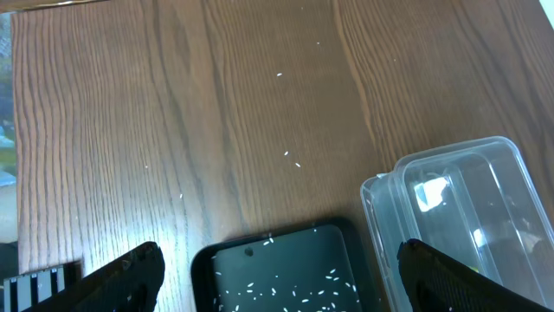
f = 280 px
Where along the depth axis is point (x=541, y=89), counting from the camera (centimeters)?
Roughly 41.2 centimeters.

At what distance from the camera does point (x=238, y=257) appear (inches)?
About 12.9 inches.

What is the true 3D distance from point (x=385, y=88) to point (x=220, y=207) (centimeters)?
It comes to 27.5 centimeters.

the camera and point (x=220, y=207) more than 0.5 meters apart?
No

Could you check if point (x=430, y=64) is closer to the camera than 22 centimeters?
No

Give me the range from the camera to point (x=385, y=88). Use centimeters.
Its depth is about 39.2 centimeters.

